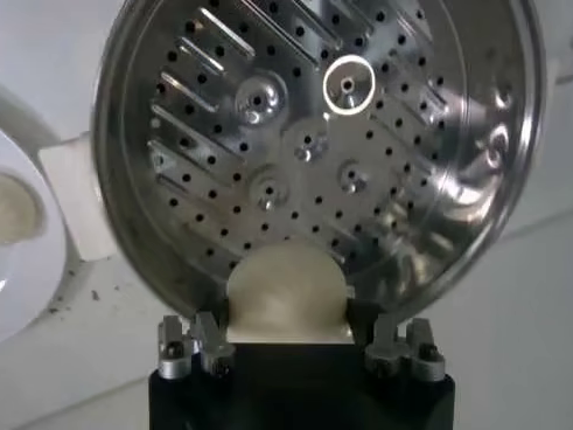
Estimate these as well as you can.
Prompt: Distance of the point at [328, 367] from the lens?
Response: Roughly 155 millimeters.

Prompt: Quick one: depth of the point at [410, 298]?
Response: Somewhere near 318 millimeters.

Prompt: Camera-to-point at [132, 304] range?
Response: 495 millimeters or so.

